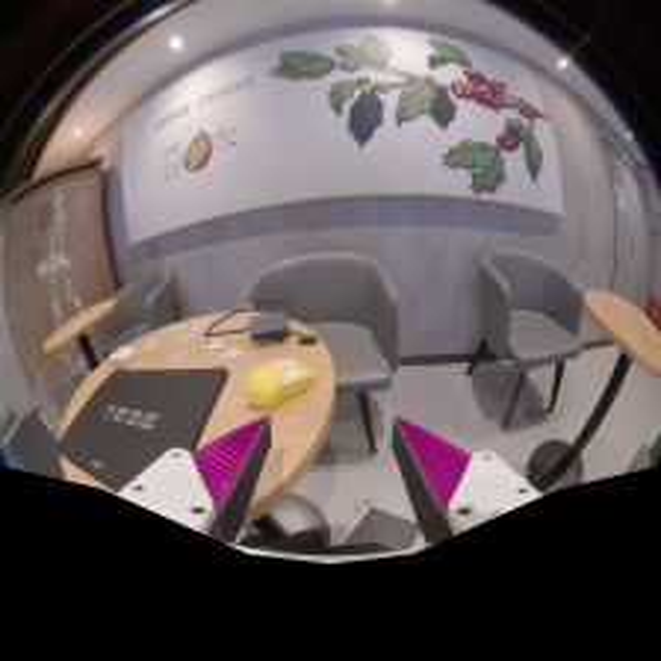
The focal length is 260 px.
pixel (452, 190) depth from viewpoint ... 109 cm
depth order pixel (258, 355) vs pixel (506, 452) - farther ... pixel (506, 452)
pixel (452, 190) to pixel (258, 355) straight line ... 127 cm
pixel (361, 196)/pixel (160, 432) closer to camera ... pixel (160, 432)
true distance pixel (160, 432) to pixel (506, 452) ... 134 cm
pixel (361, 196) to pixel (216, 296) straight line ... 111 cm
pixel (432, 396) vs pixel (216, 296) closest ... pixel (432, 396)
